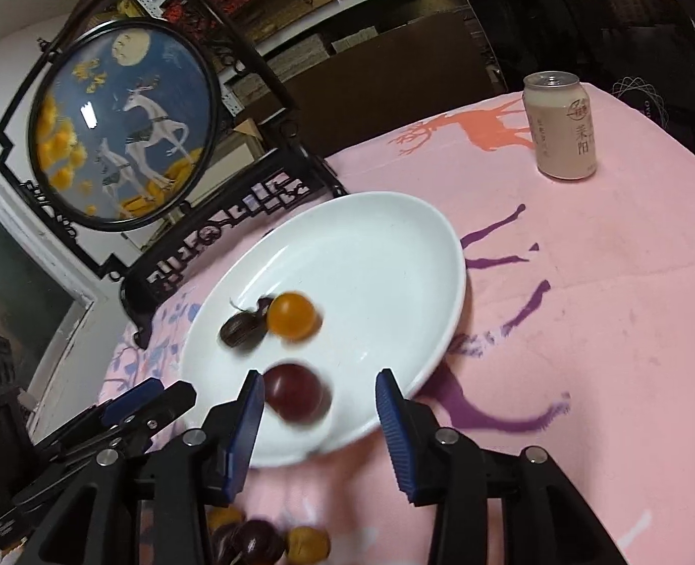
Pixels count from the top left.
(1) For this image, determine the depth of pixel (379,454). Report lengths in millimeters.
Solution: About 158 mm.
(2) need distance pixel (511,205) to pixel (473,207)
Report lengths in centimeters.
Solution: About 3.5 cm.
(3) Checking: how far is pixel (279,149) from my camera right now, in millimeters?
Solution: About 371 mm.
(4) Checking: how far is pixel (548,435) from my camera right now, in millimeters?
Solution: About 118 mm.
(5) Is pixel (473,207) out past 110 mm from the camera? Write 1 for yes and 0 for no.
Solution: 1
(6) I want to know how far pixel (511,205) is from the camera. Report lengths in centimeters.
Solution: About 23.5 cm.
